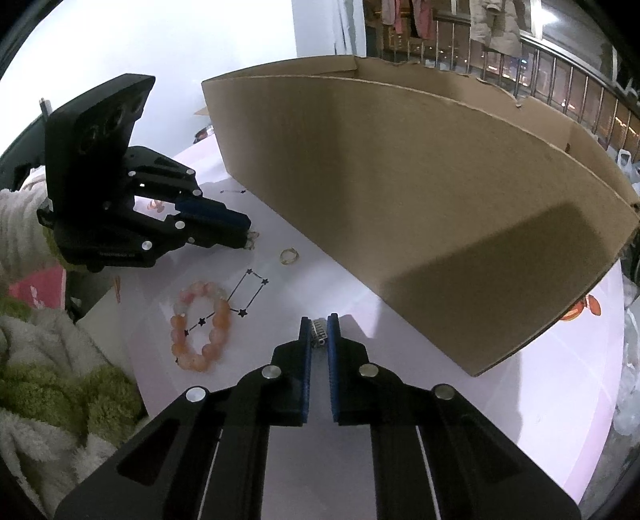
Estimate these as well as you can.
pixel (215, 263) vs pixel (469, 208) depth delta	4.5 in
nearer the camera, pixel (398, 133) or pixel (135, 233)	pixel (398, 133)
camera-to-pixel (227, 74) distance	7.1 in
